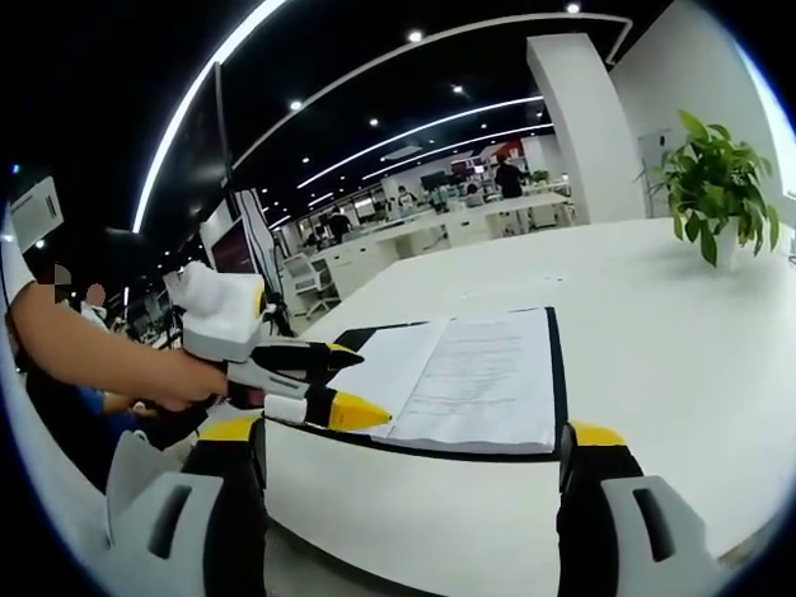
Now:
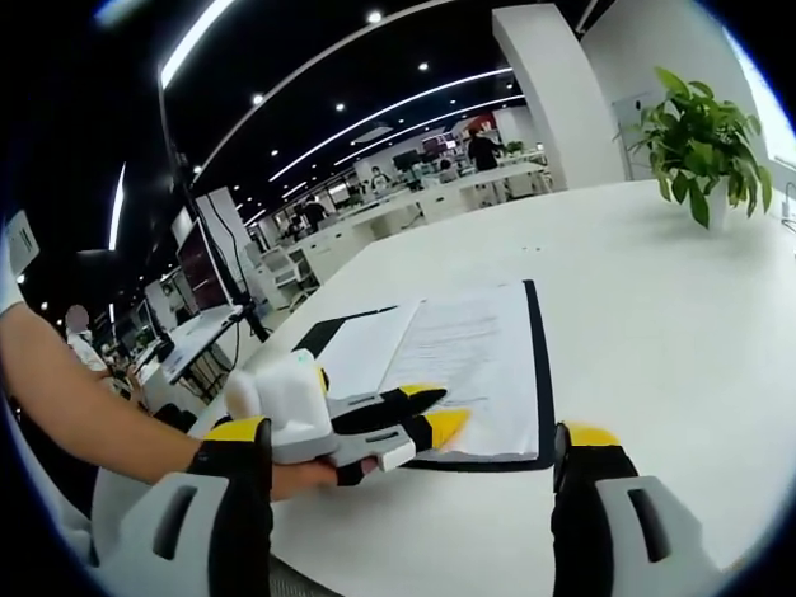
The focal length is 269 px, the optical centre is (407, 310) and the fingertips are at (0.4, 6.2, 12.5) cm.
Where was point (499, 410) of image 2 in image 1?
[521, 411]
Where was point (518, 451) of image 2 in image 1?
[541, 441]
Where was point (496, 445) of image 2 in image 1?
[521, 436]
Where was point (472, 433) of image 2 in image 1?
[499, 426]
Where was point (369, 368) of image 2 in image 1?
[404, 372]
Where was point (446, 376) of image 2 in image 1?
[475, 381]
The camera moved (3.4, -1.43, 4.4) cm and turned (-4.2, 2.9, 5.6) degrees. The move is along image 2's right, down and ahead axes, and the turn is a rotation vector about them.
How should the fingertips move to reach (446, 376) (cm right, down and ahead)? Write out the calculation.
Match in image 1: (475, 381)
Lens distortion: too large to triangulate
Depth ≈ 29.1 cm
Right of the camera ≈ 4.4 cm
Down from the camera ≈ 7.4 cm
From the fingertips = (right, down, depth) - fingertips = (4.4, 7.4, 29.1) - (0.4, 6.2, 12.5) = (4.0, 1.2, 16.6) cm
Between the fingers? no
